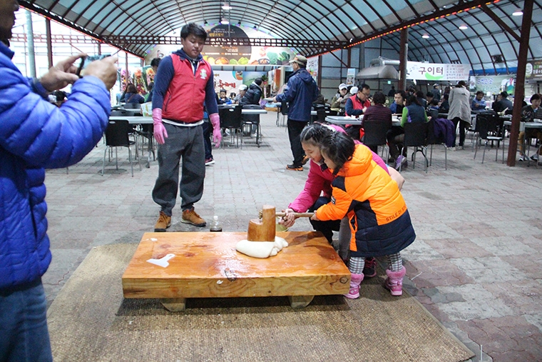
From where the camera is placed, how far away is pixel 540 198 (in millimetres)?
6270

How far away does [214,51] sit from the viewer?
3484cm

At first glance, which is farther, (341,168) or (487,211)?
(487,211)

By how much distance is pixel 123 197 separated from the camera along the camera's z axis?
5.93 metres

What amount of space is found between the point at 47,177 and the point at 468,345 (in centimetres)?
645

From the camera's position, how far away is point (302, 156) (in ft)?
26.6

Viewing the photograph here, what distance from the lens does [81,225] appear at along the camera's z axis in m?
4.70

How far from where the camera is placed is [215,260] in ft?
9.66

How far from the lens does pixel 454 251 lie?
4176 mm

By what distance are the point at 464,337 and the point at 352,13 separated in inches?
783

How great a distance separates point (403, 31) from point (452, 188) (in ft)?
31.7

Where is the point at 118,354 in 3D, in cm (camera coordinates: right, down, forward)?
(-83, 94, 245)

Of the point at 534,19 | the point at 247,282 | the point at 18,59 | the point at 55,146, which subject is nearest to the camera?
the point at 55,146

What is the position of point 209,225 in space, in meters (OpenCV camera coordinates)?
(-0.66, 0.47, 4.79)

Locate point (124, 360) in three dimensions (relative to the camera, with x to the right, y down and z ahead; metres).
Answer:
(-0.78, 0.95, 2.39)

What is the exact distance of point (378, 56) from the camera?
105ft

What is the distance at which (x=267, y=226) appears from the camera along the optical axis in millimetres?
3051

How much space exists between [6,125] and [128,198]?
15.9 feet

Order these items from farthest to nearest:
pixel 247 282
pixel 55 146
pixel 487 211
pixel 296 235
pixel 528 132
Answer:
pixel 528 132, pixel 487 211, pixel 296 235, pixel 247 282, pixel 55 146

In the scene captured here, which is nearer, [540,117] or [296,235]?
[296,235]

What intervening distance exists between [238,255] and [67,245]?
1978 millimetres

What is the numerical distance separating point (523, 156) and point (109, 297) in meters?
9.20

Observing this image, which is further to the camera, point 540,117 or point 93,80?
point 540,117
